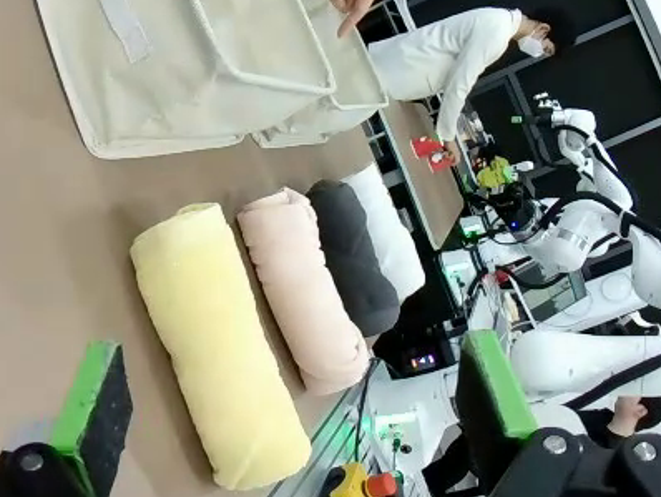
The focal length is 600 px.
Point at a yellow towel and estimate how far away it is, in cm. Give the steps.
Pixel: (221, 346)
Edges: (173, 366), (265, 332)
Size in the image = sqrt((265 - 173)^2 + (366 - 332)^2) = 98 px
Real size: about 7.4 cm
Depth = focal length * real size / size in the image = 600 * 7.4 / 98 = 45.3 cm
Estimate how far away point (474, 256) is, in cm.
230.5
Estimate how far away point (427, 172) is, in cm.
257.7
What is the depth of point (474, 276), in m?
2.27
